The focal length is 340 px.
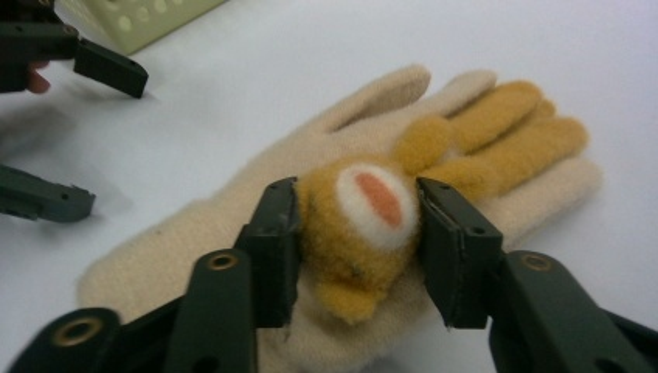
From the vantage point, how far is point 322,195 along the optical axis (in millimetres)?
84

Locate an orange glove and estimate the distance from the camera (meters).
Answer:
[500, 129], 0.124 meters

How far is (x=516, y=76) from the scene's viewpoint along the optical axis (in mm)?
191

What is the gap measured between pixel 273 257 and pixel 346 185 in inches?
1.00

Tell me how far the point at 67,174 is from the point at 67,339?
0.588ft

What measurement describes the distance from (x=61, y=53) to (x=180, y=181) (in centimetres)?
10.6

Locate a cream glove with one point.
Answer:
(225, 229)

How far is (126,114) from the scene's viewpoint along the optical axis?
0.22 meters

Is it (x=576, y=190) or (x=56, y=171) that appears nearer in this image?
(x=576, y=190)

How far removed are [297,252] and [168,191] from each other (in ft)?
0.40

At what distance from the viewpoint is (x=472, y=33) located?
0.22 meters

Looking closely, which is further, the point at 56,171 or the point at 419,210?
the point at 56,171

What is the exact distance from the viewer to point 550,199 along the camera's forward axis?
0.365 feet

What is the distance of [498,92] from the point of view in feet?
0.45

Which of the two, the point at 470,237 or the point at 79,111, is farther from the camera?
the point at 79,111

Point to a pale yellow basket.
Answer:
[146,16]

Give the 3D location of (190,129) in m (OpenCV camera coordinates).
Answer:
(-0.083, -0.035, 0.202)

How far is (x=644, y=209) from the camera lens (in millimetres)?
137

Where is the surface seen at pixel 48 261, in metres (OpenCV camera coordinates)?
(-0.134, 0.036, 0.160)

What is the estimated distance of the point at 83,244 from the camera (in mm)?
164
